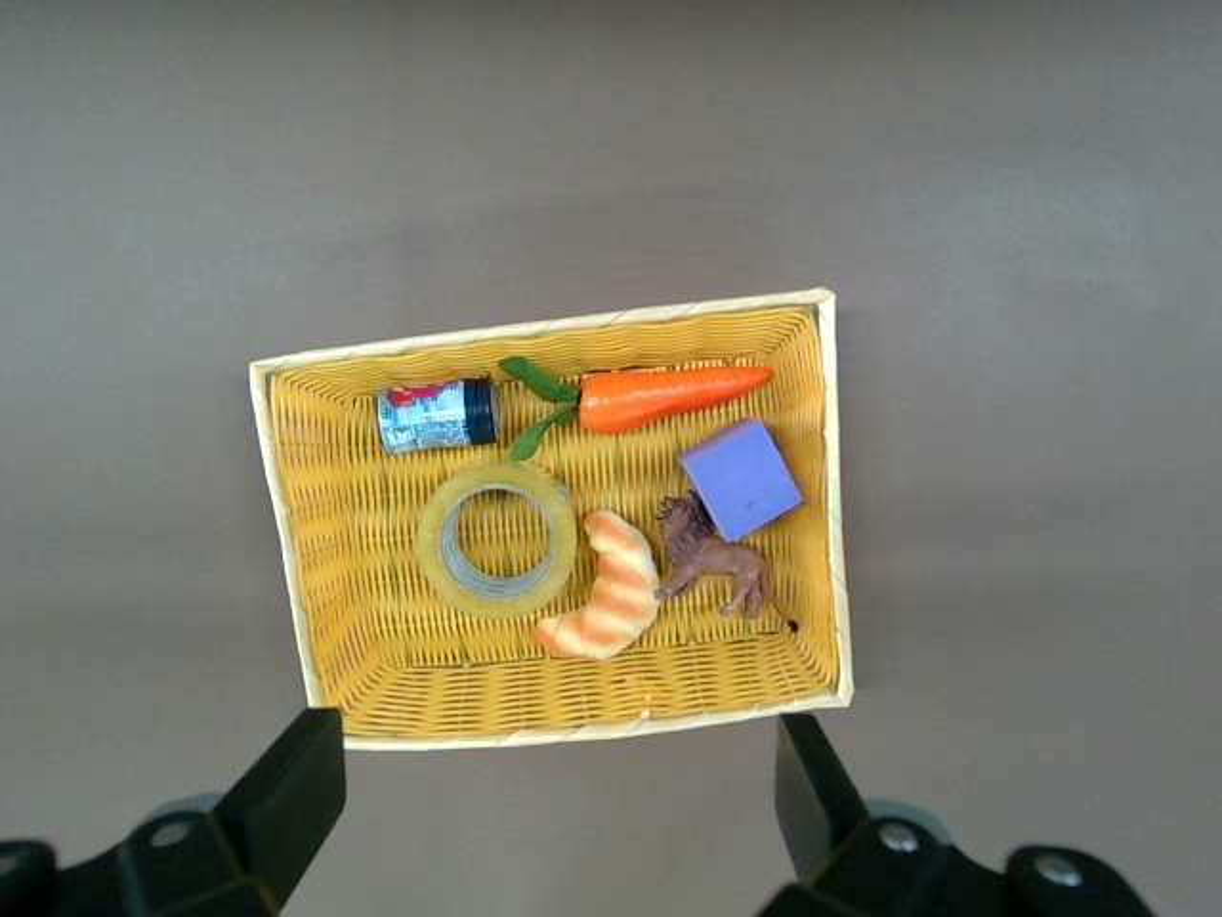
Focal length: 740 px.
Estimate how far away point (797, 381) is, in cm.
51.9
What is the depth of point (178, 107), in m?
0.53
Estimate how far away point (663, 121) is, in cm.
53.5
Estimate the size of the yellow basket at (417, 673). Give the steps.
Physical span: about 38.3 cm
Opposite edges: (285, 566), (838, 497)
Span in pixels = sqrt((838 - 285)^2 + (566 - 497)^2) = 557 px
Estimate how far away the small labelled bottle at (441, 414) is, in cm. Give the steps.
Physical span: about 8.3 cm
Opposite edges: (378, 421), (498, 409)
Span in pixels = sqrt((498 - 378)^2 + (421 - 409)^2) = 121 px
Distance from the camera = focal length * physical span / span in pixels = 740 * 8.3 / 121 = 50.8 cm
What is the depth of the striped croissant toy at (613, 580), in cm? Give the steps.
Physical span: about 10.3 cm
Opposite edges: (580, 656), (636, 530)
Span in pixels = sqrt((636 - 580)^2 + (656 - 530)^2) = 138 px
Distance from the camera = focal length * physical span / span in pixels = 740 * 10.3 / 138 = 55.2 cm
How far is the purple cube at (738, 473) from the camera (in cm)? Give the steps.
Physical span: about 6.8 cm
Opposite edges: (717, 435), (765, 521)
Span in pixels = sqrt((765 - 717)^2 + (521 - 435)^2) = 98 px
Distance from the camera = focal length * physical span / span in pixels = 740 * 6.8 / 98 = 51.3 cm
